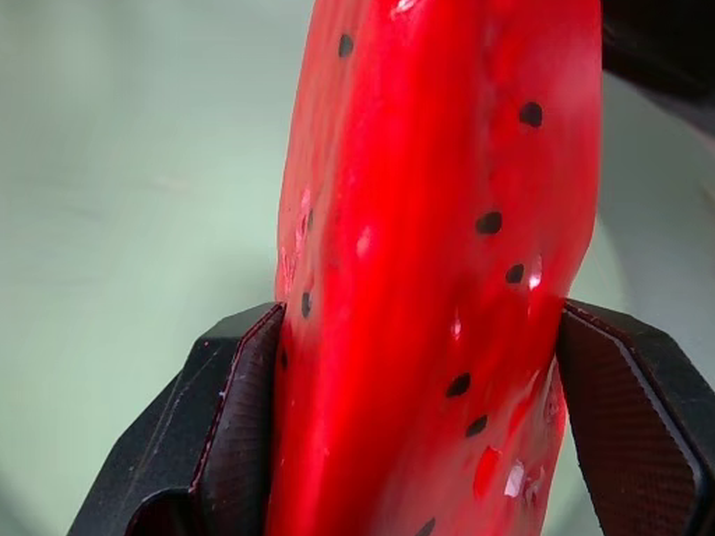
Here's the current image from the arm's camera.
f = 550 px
Question: What's the camera's distance to the point at (483, 173)? Tell me briefly.
Answer: Somewhere near 6.7 centimetres.

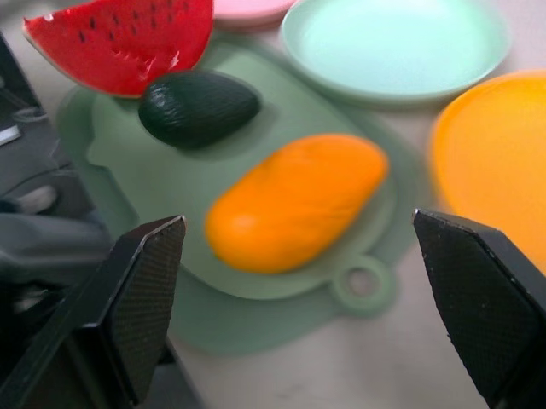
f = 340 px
Question: What's the camera's distance to the point at (307, 43)? Tell me briefly.
Answer: Somewhere near 32.3 centimetres.

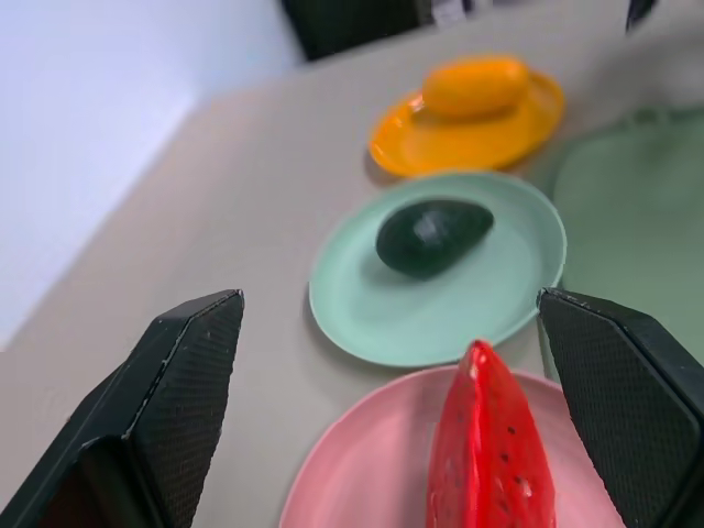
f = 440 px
Question: What's the camera's distance to the point at (337, 494)? Tell me briefly.
Answer: Somewhere near 23.9 centimetres.

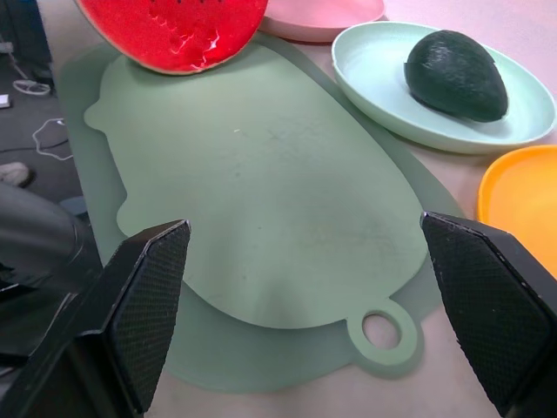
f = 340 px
Question: What's the camera's distance to the point at (512, 134)? Tell me briefly.
Answer: Somewhere near 25.9 centimetres.

